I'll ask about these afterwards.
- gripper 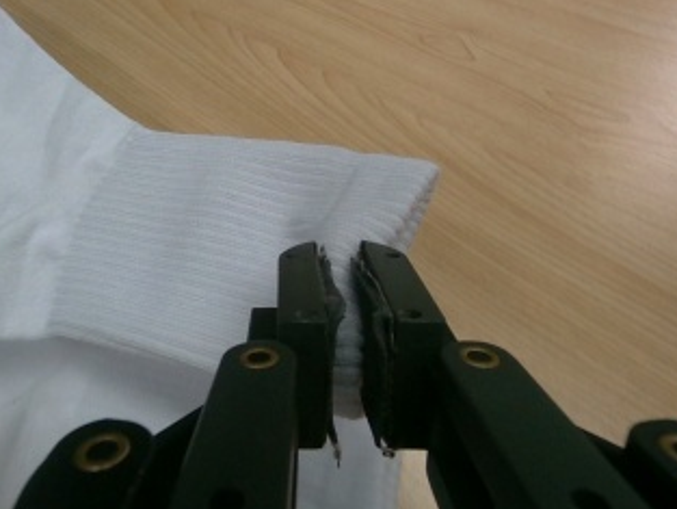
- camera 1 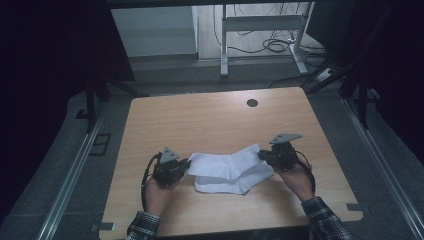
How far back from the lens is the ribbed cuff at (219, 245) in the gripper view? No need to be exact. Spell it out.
Eleven centimetres.
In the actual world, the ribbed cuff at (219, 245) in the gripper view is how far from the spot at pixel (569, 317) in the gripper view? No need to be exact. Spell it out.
Thirteen centimetres.
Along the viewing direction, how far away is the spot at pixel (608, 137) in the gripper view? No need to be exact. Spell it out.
Twenty-one centimetres.
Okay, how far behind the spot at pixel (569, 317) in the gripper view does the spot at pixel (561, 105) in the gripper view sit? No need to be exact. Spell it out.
Five centimetres.
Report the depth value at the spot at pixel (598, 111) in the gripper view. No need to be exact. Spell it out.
Twenty-two centimetres.
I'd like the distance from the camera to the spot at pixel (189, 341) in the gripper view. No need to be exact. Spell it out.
Ten centimetres.
